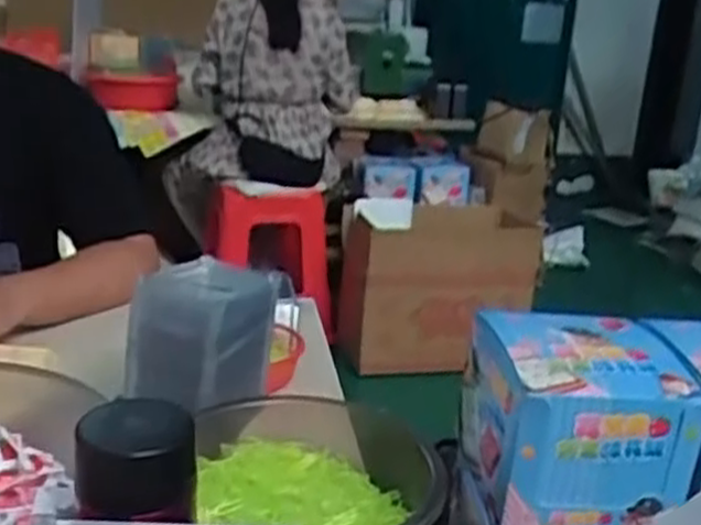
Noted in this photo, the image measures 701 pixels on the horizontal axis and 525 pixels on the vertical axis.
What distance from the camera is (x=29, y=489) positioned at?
63.8cm

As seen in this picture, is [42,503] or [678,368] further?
[678,368]

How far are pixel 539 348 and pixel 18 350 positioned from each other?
57.7cm

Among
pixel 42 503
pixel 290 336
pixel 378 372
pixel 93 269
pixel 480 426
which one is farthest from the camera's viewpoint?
pixel 378 372

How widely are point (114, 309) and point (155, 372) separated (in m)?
0.44

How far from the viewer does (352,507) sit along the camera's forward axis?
682mm

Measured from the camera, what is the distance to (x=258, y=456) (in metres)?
0.74

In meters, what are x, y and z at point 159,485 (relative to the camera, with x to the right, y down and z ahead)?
(-0.109, 0.128, 0.495)

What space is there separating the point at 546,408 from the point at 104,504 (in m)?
0.34

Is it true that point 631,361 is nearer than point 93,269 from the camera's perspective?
Yes

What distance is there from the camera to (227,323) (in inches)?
29.66

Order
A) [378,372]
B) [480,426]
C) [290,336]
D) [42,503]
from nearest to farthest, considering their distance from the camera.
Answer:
[42,503], [480,426], [290,336], [378,372]

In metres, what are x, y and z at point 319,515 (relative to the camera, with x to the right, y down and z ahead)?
(-0.024, 0.195, 0.670)

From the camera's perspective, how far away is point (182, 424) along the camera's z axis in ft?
1.70

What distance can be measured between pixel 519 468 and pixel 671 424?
126 mm

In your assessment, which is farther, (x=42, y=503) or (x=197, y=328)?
(x=197, y=328)

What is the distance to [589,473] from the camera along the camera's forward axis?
0.69m

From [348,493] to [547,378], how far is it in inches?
7.24

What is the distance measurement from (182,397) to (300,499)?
0.505 ft

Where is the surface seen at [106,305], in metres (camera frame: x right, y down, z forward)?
(-0.334, 0.059, 1.186)

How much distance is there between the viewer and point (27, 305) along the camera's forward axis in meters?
1.06

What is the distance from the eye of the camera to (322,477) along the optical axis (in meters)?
0.73

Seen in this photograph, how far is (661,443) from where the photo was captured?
0.69 metres
